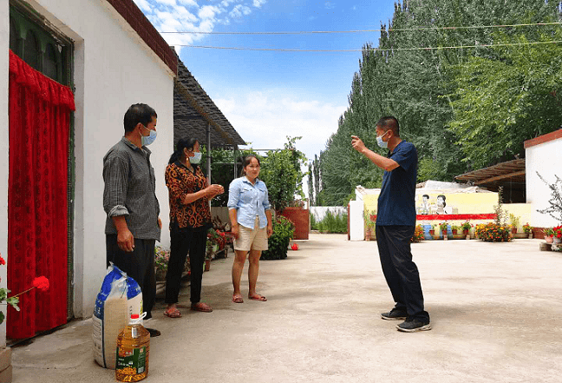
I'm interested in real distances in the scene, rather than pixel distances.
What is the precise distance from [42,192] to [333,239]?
15.0 metres

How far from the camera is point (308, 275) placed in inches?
277

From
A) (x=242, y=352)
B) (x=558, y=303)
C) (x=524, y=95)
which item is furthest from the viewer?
(x=524, y=95)

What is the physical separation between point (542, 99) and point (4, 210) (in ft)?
65.5

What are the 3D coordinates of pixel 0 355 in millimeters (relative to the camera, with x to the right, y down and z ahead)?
(-1573, 919, 2463)

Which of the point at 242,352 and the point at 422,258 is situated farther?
the point at 422,258

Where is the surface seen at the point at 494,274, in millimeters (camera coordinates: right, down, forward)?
(3394, 1322, 6973)

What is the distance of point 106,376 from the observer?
104 inches

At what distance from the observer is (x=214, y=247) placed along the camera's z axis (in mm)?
8344

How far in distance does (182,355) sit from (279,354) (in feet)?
2.19

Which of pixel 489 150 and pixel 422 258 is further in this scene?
pixel 489 150

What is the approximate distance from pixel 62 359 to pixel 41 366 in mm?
150

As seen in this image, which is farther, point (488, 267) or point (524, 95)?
point (524, 95)

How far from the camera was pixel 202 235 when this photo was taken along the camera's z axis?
14.1 ft

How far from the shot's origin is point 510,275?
6.84 metres

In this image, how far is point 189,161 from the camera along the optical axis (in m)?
4.30

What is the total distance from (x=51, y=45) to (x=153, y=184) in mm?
1703

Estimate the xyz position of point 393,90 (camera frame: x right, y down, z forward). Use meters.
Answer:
(7.64, -6.85, 29.89)

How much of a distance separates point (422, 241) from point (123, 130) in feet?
42.9

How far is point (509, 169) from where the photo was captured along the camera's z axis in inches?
687

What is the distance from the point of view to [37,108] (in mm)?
3525

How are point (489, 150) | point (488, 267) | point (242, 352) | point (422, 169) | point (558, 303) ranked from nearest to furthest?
point (242, 352) < point (558, 303) < point (488, 267) < point (489, 150) < point (422, 169)

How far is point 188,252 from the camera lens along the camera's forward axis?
446 centimetres
